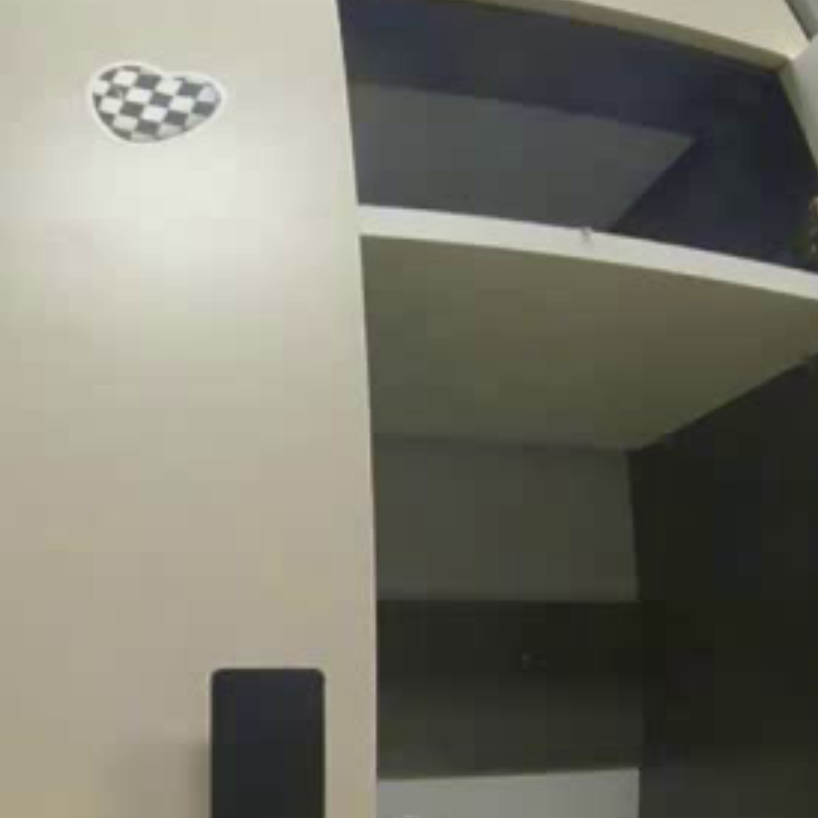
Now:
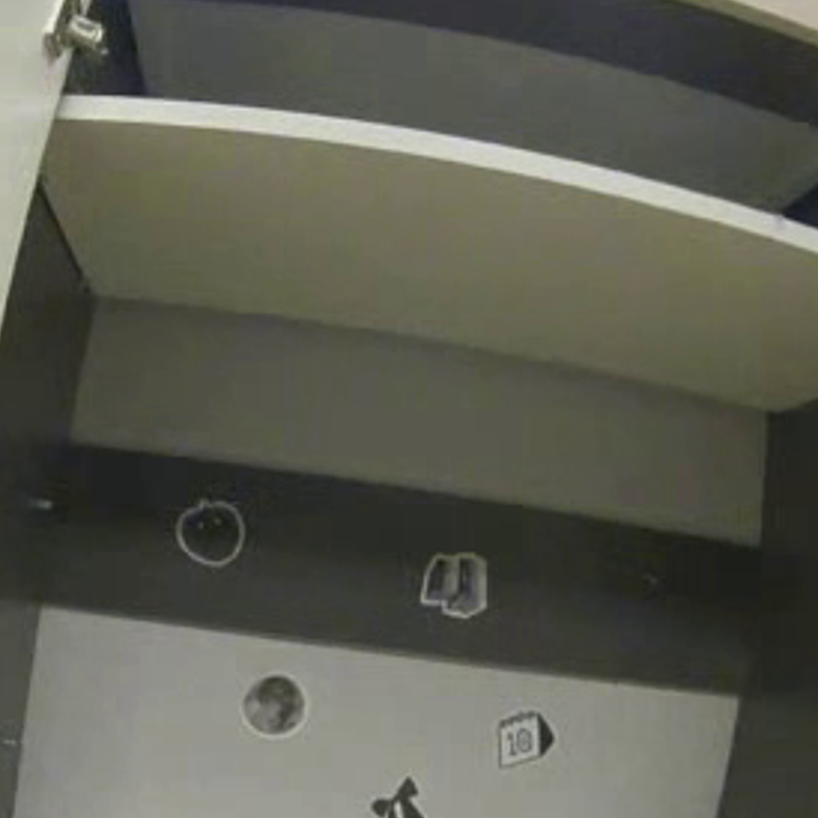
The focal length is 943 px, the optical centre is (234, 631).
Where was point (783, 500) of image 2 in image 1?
[655, 547]
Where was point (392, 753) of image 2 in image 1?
out of view
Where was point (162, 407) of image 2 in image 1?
out of view
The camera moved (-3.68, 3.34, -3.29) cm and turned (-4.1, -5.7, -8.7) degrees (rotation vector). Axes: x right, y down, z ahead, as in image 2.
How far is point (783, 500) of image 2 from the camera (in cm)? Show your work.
In image 1: (655, 547)
Lens distortion: too large to triangulate
Estimated depth ≈ 45.6 cm
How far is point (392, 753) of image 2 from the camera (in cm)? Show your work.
In image 1: out of view, so can't triangulate
Estimated depth ≈ 49.5 cm
